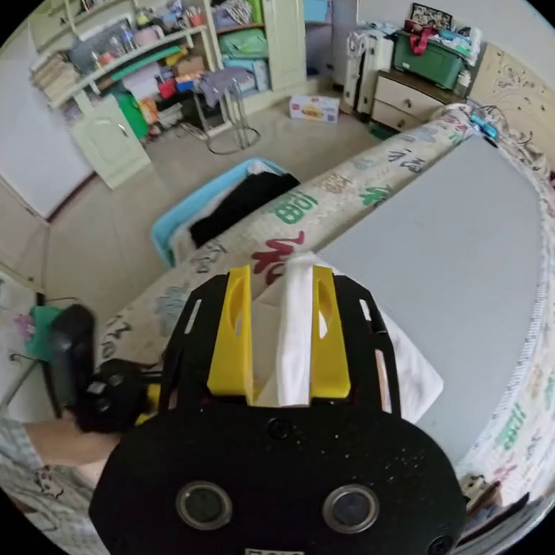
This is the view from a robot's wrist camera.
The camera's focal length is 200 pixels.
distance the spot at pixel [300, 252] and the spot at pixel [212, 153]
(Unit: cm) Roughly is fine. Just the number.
194
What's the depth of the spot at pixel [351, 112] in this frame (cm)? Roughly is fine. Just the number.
180
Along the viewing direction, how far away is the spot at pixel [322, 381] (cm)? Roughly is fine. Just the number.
6
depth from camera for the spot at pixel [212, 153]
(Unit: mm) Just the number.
1768
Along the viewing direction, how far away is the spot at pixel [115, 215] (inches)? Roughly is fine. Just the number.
63
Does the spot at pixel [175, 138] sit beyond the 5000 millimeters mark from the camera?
No
